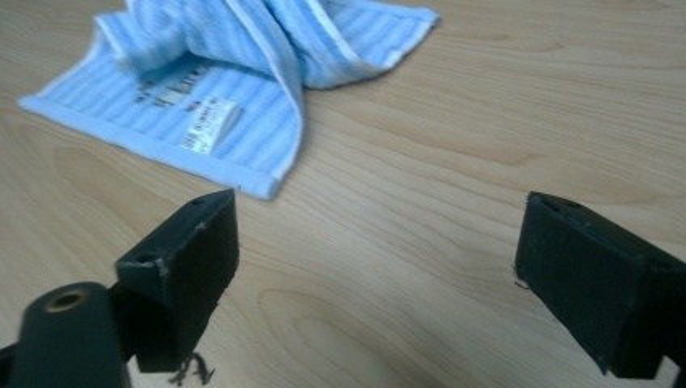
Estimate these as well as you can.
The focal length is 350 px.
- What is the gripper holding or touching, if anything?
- The gripper is open and isn't holding anything.
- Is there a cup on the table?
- No, there is no cup in view.
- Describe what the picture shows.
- A crumpled light blue striped towel with a white label lies on a wood-grain surface, with two dark gripper fingers in the foreground.
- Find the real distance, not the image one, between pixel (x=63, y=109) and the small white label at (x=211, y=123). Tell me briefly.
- Just about 5.7 inches.
